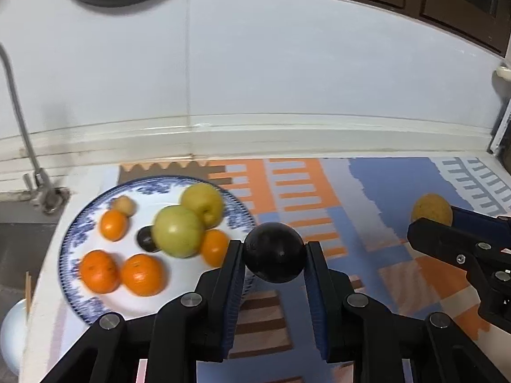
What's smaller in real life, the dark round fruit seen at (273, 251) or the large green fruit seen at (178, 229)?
The dark round fruit.
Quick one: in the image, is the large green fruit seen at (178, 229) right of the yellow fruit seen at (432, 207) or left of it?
Left.
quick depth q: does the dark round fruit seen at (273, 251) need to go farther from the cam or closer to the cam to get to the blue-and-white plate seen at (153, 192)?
Farther.
